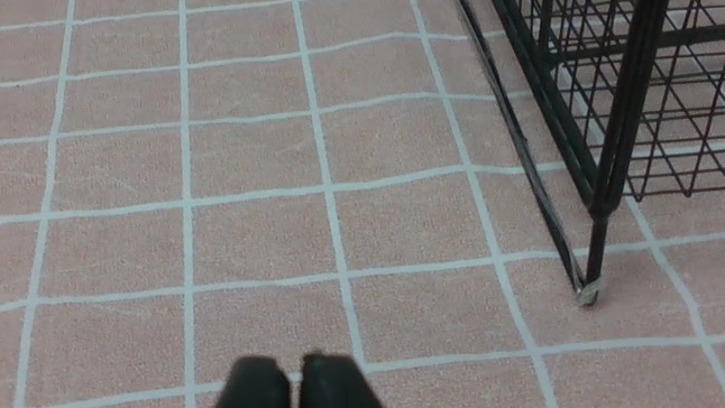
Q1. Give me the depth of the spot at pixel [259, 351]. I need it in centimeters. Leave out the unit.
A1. 29.1

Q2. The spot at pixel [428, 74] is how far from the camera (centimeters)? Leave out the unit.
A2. 39.0

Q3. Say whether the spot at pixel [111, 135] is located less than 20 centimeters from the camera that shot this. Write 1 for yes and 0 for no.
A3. 0

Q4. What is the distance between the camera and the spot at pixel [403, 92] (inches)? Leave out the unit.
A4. 15.0

